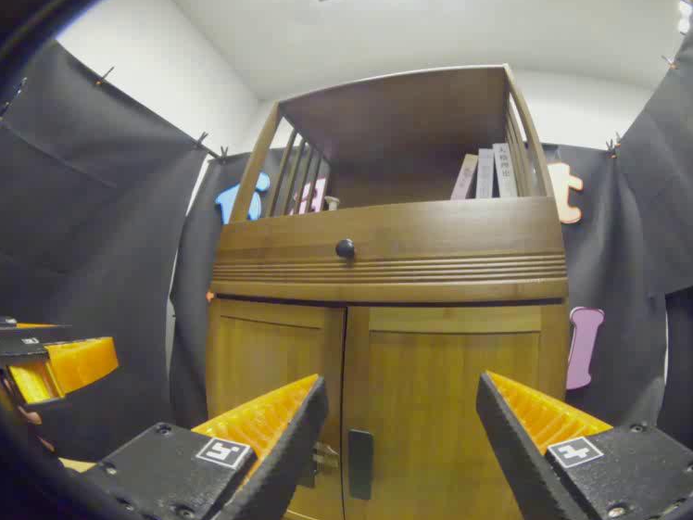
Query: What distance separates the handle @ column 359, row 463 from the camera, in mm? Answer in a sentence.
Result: The depth is 296 millimeters.
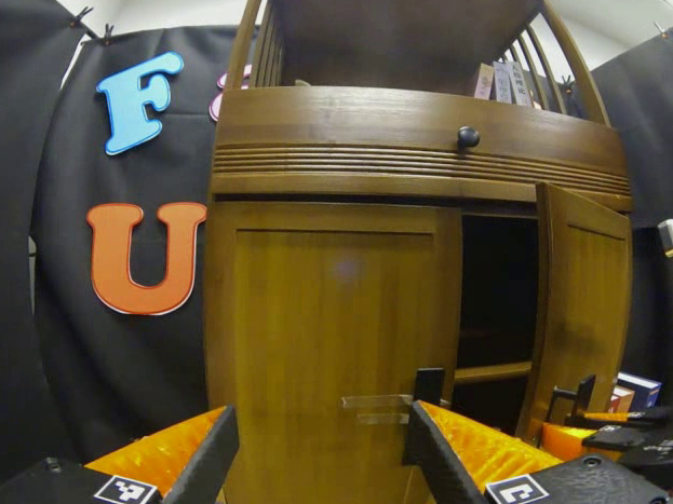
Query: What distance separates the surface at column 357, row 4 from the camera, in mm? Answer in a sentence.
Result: The depth is 544 millimeters.
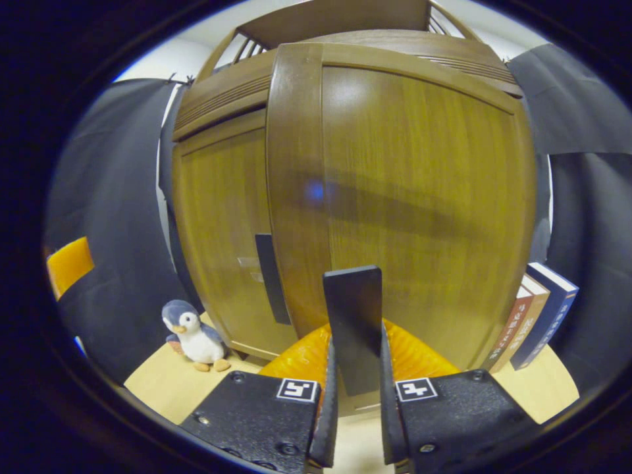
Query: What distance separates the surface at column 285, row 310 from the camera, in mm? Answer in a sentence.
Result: The depth is 268 millimeters.
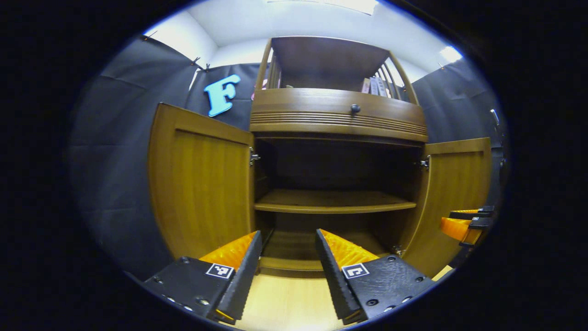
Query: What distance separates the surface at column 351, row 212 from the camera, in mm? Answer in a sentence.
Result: The depth is 340 millimeters.
